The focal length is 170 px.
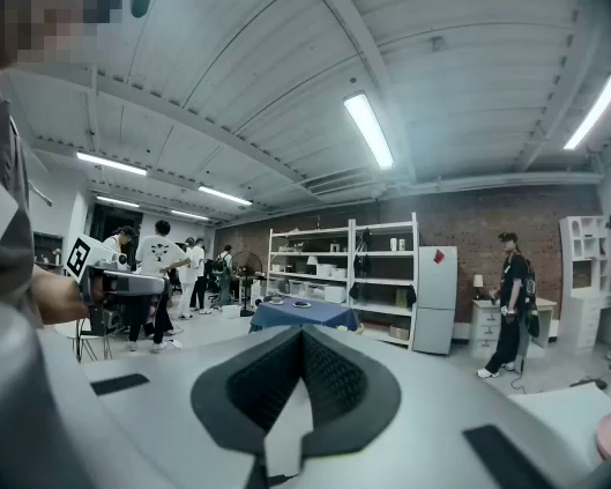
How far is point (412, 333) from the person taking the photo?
6.759ft

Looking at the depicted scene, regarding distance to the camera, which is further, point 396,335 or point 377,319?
point 377,319

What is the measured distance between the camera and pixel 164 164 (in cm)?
258.1

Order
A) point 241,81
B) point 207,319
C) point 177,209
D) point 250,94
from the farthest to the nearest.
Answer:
point 177,209, point 207,319, point 250,94, point 241,81

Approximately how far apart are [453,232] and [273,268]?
356.9cm

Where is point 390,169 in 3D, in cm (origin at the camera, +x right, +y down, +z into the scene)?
(148.1, -128.9, 269.3)

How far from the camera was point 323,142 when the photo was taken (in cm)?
221.1

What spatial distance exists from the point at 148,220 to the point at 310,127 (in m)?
6.566

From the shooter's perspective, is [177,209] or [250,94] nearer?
[250,94]

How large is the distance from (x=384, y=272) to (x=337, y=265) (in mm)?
922

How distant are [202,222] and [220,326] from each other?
4.722m

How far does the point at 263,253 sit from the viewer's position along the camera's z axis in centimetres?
513.9

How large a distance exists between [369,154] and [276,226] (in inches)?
127.12

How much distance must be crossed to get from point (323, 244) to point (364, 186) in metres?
1.522

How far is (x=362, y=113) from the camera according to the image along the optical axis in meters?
1.247

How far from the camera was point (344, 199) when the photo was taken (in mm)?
3446

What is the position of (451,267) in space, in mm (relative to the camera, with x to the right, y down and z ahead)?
(1926, 316, 1918)

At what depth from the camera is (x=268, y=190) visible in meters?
3.910

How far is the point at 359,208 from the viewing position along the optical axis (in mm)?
3472

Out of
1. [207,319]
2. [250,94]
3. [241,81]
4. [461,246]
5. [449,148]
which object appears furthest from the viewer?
[207,319]

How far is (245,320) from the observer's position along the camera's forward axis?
3.224m

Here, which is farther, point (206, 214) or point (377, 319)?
point (206, 214)

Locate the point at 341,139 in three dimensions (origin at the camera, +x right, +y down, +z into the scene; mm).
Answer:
(491, -1422, 2115)
